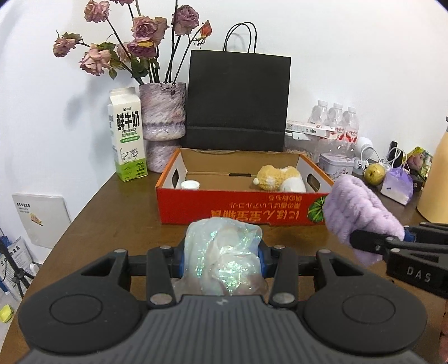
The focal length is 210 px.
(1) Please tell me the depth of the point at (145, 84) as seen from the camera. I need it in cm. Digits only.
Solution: 44.3
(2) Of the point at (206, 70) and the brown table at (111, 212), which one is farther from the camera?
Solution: point at (206, 70)
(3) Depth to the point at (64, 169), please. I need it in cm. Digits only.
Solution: 64.2
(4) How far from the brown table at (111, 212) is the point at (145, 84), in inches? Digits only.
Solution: 12.2
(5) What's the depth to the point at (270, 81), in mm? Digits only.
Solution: 460
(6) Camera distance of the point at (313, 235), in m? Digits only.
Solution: 0.339
